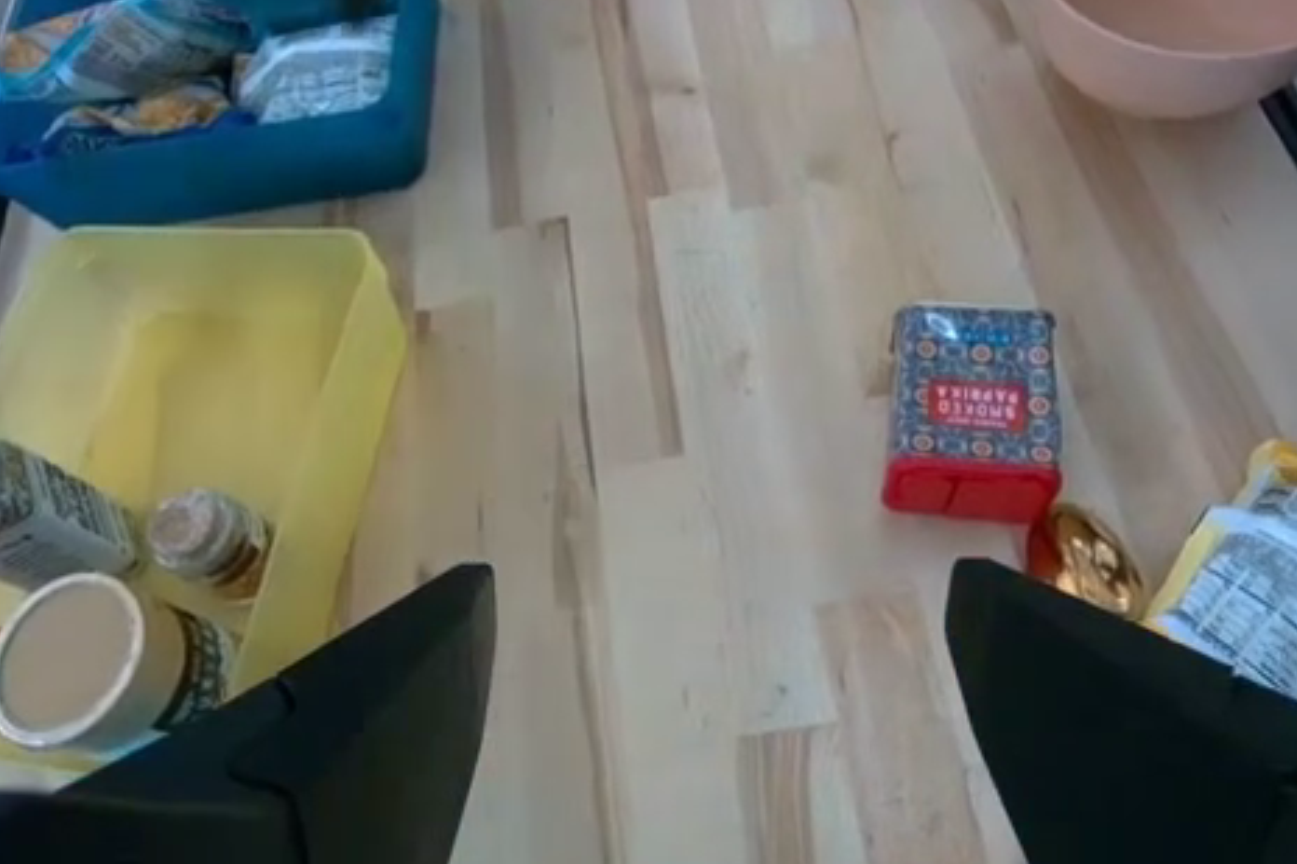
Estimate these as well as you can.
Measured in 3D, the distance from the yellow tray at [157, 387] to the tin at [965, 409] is 41.5 cm.
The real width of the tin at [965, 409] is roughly 6.5 cm.
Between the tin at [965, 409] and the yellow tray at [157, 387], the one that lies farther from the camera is the yellow tray.
